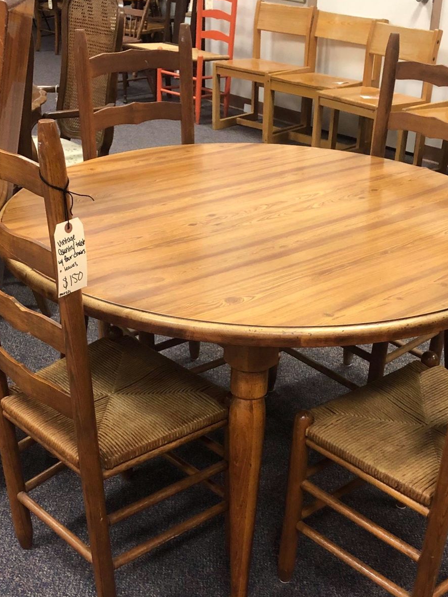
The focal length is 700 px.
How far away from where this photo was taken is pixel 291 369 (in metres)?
2.46

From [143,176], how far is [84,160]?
28 cm

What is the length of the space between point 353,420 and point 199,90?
433 centimetres

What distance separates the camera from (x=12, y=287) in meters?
3.04

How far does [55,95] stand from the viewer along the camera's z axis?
5996mm

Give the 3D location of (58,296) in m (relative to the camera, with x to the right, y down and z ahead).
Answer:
(-0.26, 0.00, 1.13)

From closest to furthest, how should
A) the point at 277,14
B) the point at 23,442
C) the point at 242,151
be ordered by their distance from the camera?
the point at 23,442
the point at 242,151
the point at 277,14

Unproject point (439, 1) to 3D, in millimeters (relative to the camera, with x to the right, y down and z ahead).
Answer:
(1306, -1791, 4227)

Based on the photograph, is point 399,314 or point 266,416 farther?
point 266,416

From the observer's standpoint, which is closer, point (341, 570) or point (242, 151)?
point (341, 570)

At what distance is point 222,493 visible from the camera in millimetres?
1610

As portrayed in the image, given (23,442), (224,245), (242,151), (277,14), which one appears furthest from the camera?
(277,14)

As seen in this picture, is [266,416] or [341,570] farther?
[266,416]

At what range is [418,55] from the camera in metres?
4.09

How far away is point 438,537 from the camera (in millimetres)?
1246

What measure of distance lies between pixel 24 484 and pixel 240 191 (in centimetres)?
90

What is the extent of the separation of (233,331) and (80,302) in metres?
0.25

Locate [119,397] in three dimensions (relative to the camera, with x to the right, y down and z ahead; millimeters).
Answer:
(-224, 213, 1502)

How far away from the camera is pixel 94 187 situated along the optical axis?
1.81 meters

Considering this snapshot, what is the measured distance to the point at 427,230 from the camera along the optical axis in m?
1.59

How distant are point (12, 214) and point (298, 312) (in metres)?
0.76

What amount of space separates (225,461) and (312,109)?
4128 mm

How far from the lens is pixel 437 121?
2133 millimetres
